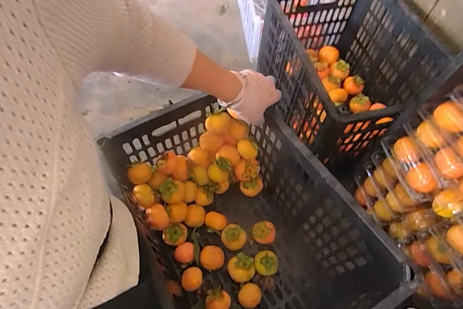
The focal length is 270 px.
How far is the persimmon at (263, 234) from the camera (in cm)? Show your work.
Edge pixels: (251, 232), (276, 232)
Physical span ~ 6.3 cm
Span in the image = 276 - 251 = 25 px
Distance from the camera = focal length * physical span / span in the image = 270 * 6.3 / 25 = 68.0 cm
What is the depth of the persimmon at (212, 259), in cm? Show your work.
Edge pixels: (211, 245), (211, 271)
Physical span ~ 6.4 cm
Span in the image = 271 - 245 = 26 px
Distance from the camera = focal length * physical span / span in the image = 270 * 6.4 / 26 = 66.5 cm
